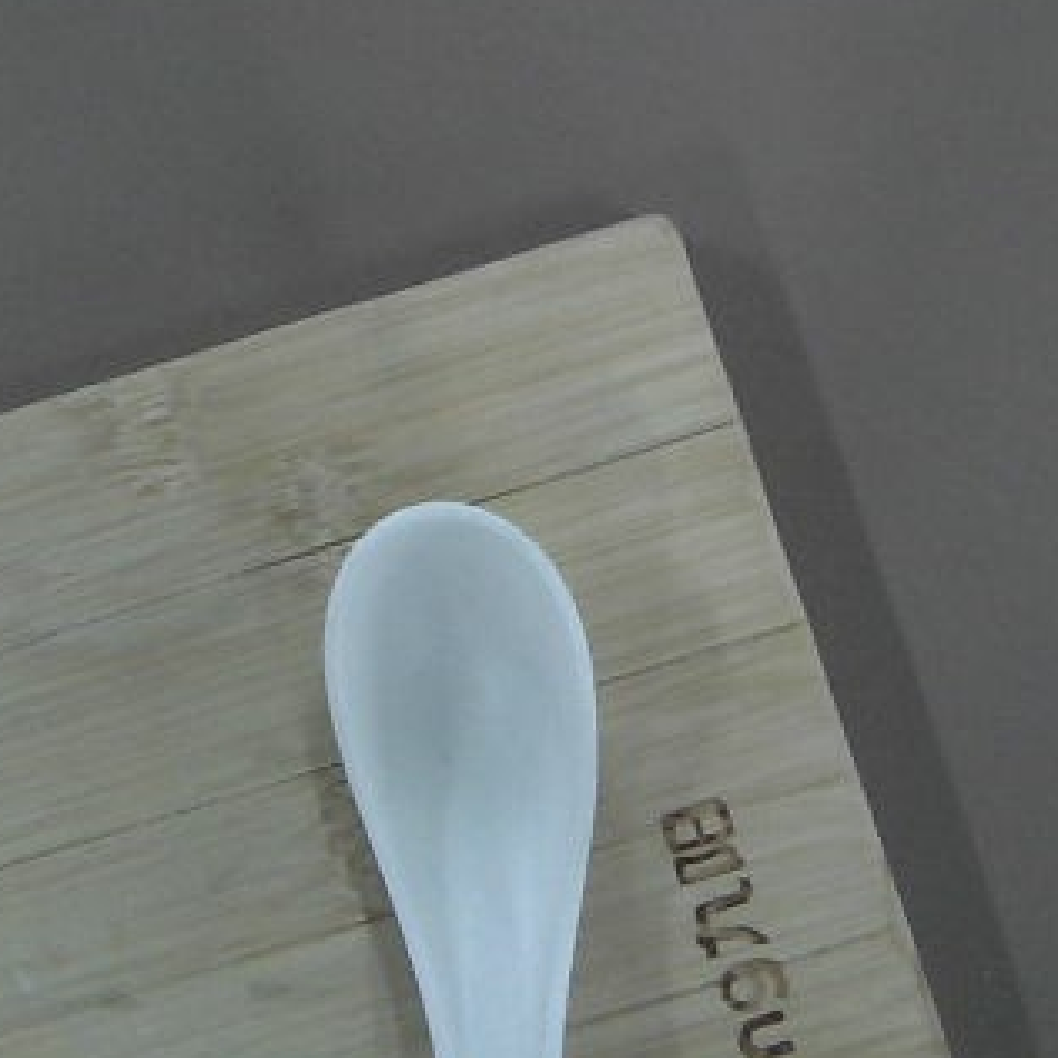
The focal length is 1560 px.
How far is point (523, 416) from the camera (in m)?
0.23
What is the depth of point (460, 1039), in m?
0.21
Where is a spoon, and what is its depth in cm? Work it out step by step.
Pixel: (453, 637)
Edges: (369, 830), (590, 830)
Size in the image = 590 - 369 = 221 px
Actual size ~ 3.0 cm
Distance = focal length * actual size / size in the image = 1560 * 3.0 / 221 = 21.2 cm
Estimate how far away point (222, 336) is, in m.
0.25
